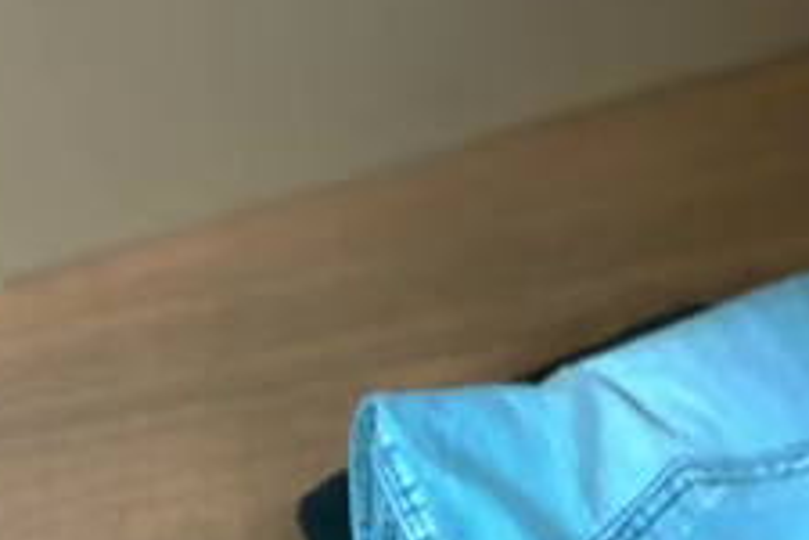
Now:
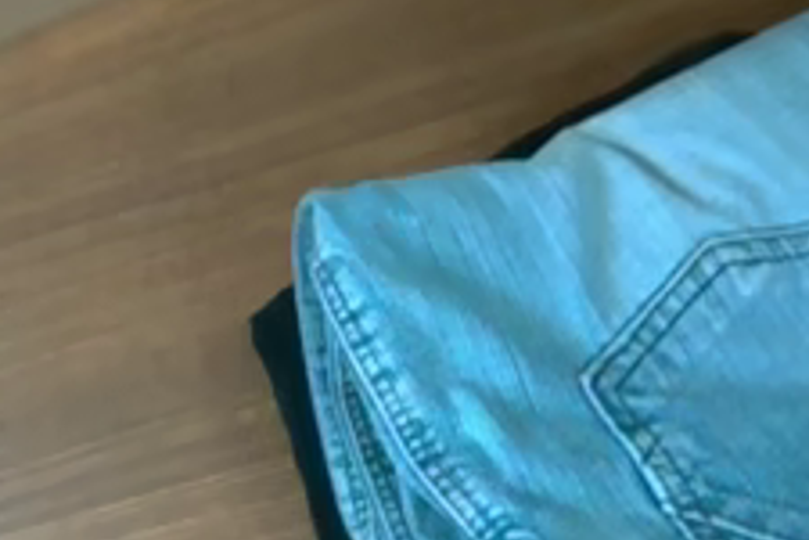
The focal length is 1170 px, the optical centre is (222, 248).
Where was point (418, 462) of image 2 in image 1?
out of view
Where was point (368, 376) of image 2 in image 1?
out of view
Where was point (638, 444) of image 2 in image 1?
out of view
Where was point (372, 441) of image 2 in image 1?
out of view
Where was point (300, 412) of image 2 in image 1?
out of view
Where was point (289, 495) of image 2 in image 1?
out of view
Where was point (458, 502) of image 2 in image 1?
out of view
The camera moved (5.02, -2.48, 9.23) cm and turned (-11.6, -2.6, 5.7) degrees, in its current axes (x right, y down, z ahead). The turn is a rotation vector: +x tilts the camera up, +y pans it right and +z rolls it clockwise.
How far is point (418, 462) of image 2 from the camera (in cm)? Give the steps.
In image 1: out of view, so can't triangulate
Depth by eye: about 30.9 cm
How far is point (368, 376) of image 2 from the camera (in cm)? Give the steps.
In image 1: out of view, so can't triangulate
Depth by eye: about 31.3 cm
